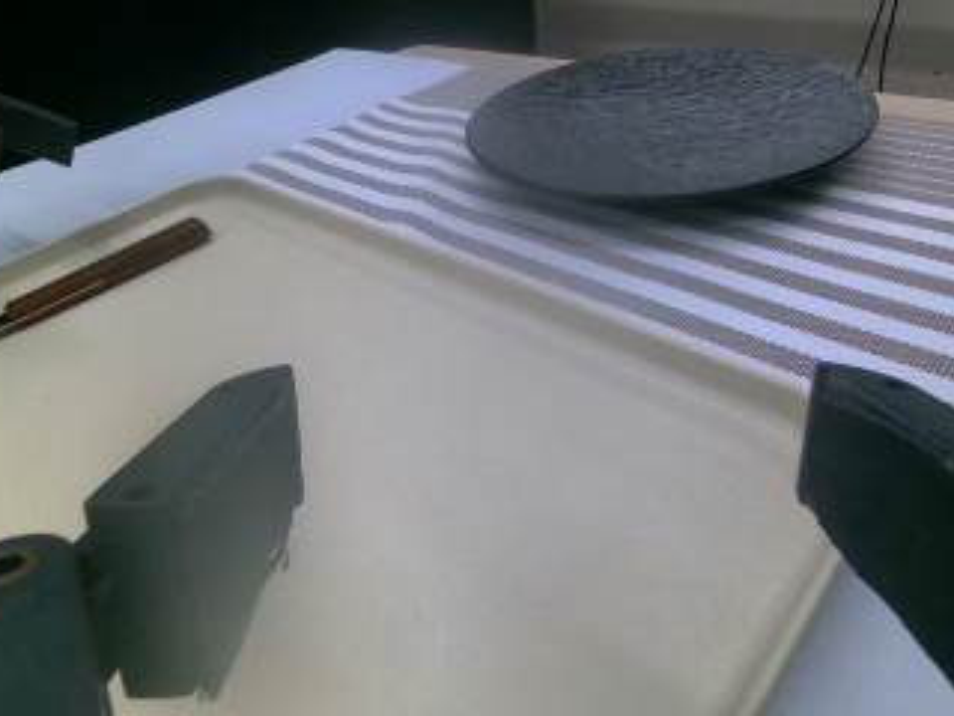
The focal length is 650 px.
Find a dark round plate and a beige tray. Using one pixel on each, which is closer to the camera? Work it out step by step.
Dark round plate: at (687, 123), depth ≈ 35.9 cm
Beige tray: at (564, 559), depth ≈ 16.4 cm
Compare the depths: 16.4 < 35.9
Answer: beige tray
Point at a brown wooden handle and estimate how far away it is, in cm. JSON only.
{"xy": [186, 234], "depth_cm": 32.9}
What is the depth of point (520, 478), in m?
0.187
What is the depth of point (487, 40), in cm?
124.2
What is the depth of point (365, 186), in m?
0.372
